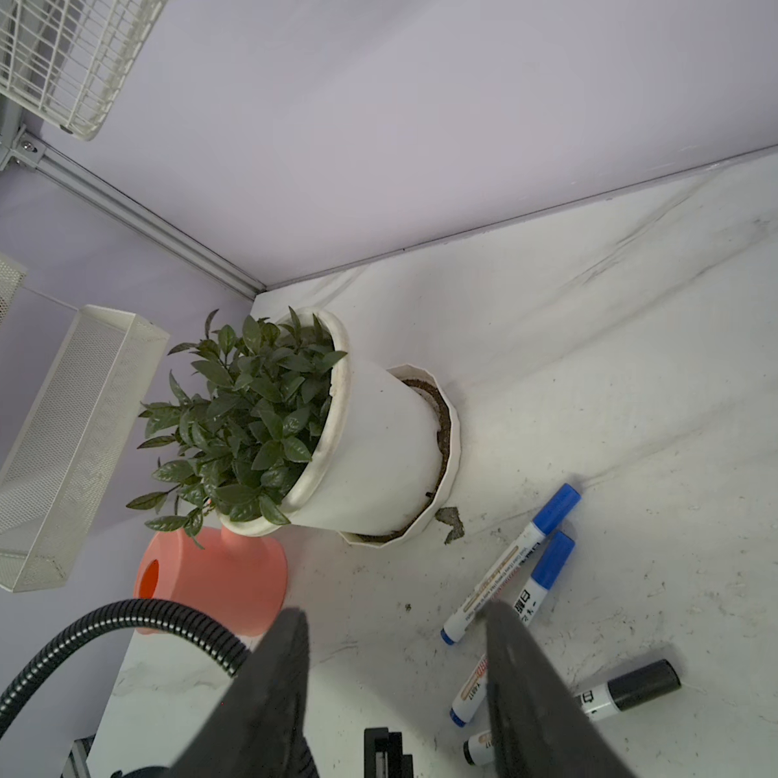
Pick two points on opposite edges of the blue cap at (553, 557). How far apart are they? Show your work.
Actual size ≈ 3.5 cm
Opposite edges: (539, 584), (566, 535)
Apparent size = √((566 - 539)² + (584 - 535)²) = 56 px
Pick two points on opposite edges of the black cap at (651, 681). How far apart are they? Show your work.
Actual size ≈ 3.5 cm
Opposite edges: (611, 697), (675, 672)
Apparent size = √((675 - 611)² + (697 - 672)²) = 69 px
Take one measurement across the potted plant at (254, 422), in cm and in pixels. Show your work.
Actual size ≈ 22.3 cm
Opposite edges: (146, 423), (439, 421)
Apparent size = √((439 - 146)² + (423 - 421)²) = 293 px
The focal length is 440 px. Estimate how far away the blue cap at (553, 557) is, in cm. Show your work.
Distance from the camera = focal length · actual size / apparent size = 440 · 3.5 / 56 = 27.5 cm
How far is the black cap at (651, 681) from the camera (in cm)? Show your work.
Distance from the camera = focal length · actual size / apparent size = 440 · 3.5 / 69 = 22.3 cm
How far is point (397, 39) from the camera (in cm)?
32.5
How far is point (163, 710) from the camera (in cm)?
53.5
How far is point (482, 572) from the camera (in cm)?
32.5
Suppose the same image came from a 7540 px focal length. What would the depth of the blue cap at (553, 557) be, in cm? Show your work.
Distance from the camera = focal length · actual size / apparent size = 7540 · 3.5 / 56 = 471.2 cm
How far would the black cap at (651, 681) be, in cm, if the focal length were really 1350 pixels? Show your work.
Distance from the camera = focal length · actual size / apparent size = 1350 · 3.5 / 69 = 68.5 cm
